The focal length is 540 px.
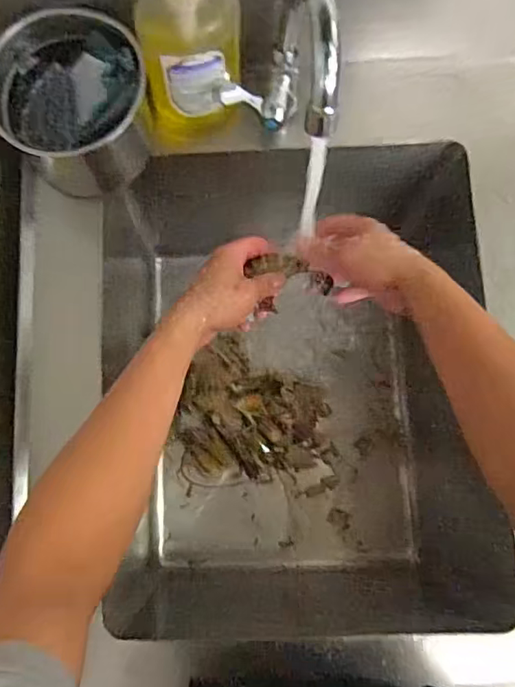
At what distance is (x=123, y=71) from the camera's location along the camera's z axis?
1.778 ft

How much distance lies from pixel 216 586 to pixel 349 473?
0.33 metres

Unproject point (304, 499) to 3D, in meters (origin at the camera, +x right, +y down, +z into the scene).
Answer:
(0.072, 0.246, 0.850)

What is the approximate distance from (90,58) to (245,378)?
493 mm

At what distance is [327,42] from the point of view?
0.36 m

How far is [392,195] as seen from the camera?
0.65 metres

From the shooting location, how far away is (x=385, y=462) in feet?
2.79

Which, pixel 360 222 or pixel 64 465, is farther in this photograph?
pixel 360 222

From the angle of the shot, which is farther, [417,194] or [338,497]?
[338,497]

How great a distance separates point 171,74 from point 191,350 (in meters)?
0.28

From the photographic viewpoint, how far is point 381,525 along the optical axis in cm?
82.6

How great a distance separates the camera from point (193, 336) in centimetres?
47.5

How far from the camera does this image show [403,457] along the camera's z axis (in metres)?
0.84

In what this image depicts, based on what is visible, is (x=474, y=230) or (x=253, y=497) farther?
(x=253, y=497)

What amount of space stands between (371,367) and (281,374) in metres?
0.14

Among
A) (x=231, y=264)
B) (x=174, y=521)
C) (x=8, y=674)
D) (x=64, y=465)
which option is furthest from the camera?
(x=174, y=521)

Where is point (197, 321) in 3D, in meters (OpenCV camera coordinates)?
(-0.053, -0.019, 0.475)

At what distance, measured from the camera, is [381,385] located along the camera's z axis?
2.852ft

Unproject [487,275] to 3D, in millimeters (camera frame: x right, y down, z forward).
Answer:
(243, -71, 602)

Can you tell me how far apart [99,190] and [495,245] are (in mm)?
435

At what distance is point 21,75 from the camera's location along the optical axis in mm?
557

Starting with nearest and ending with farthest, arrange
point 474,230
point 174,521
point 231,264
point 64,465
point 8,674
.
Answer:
point 8,674, point 64,465, point 231,264, point 474,230, point 174,521

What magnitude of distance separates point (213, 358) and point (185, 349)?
394 mm
